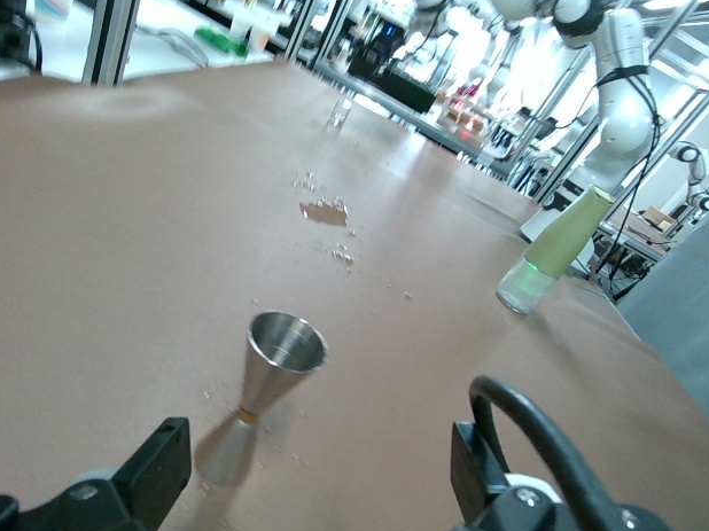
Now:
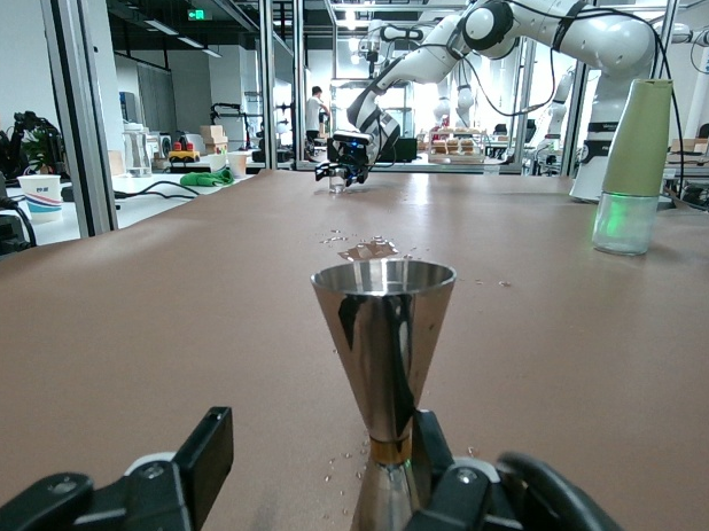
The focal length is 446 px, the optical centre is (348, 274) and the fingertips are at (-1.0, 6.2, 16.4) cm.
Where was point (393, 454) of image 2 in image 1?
[248, 418]
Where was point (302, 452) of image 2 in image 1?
[198, 369]
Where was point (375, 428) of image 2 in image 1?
[244, 403]
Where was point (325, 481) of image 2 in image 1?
[203, 394]
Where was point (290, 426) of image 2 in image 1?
[198, 348]
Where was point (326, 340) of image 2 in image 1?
[251, 288]
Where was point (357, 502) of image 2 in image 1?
[217, 421]
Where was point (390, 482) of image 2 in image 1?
[241, 428]
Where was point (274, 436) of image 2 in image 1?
[185, 351]
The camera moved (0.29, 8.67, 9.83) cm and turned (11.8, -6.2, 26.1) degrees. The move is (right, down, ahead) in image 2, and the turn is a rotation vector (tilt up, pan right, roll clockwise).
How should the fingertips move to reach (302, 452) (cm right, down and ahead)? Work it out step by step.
Match in image 1: (198, 369)
Lens distortion: small
Without the rotation = (198, 369) rotated by (-11.8, 6.2, -26.1) degrees = (320, 515)
Disparity in y = 515 - 452 = 63 px
Pixels from centre = 515 - 274 = 241 px
Depth = (focal length · move down - pixels from centre · move ahead) / disparity = (446 · 8.67 - 241 · 9.83) / 63 = (3866.82 - 2369.03) / 63 = 1497.79 / 63 = 23.8 cm
Right of the camera = (x - centre x) · depth / focal length = (302 - 348) · 23.8 / 446 = -2.5 cm
Down from the camera = (y - centre y) · depth / focal length = (452 - 274) · 23.8 / 446 = 9.5 cm
Offset = (right, down, depth) - fingertips = (-2.5, 9.5, 23.8) - (-1.0, 6.2, 16.4) = (-1.5, 3.3, 7.4) cm
Between the fingers? no
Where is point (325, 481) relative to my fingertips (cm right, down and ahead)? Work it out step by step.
Match in image 1: (203, 394)
Lens distortion: small
Without the rotation = (203, 394) rotated by (-11.8, 6.2, -26.1) degrees = (335, 539)
Disparity in y = 539 - 481 = 58 px
Pixels from centre = 539 - 274 = 265 px
Depth = (focal length · move down - pixels from centre · move ahead) / disparity = (446 · 8.67 - 265 · 9.83) / 58 = (3866.82 - 2604.95) / 58 = 1261.87 / 58 = 21.8 cm
Right of the camera = (x - centre x) · depth / focal length = (325 - 348) · 21.8 / 446 = -1.1 cm
Down from the camera = (y - centre y) · depth / focal length = (481 - 274) · 21.8 / 446 = 10.1 cm
Offset = (right, down, depth) - fingertips = (-1.1, 10.1, 21.8) - (-1.0, 6.2, 16.4) = (-0.1, 3.9, 5.4) cm
Between the fingers? no
